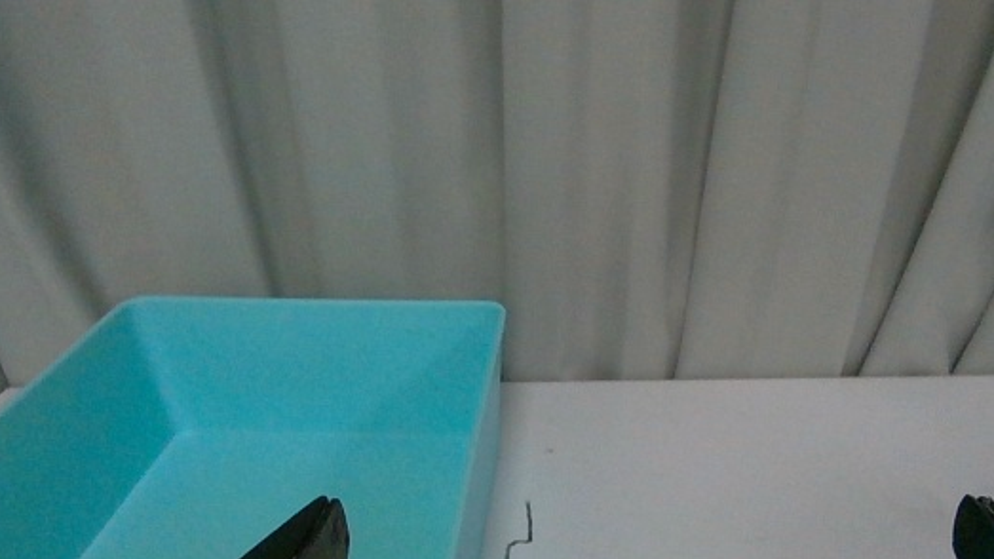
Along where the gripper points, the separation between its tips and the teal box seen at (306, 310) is 33.8 cm.
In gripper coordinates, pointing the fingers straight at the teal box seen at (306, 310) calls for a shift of 17.2 cm left and 14.7 cm down.
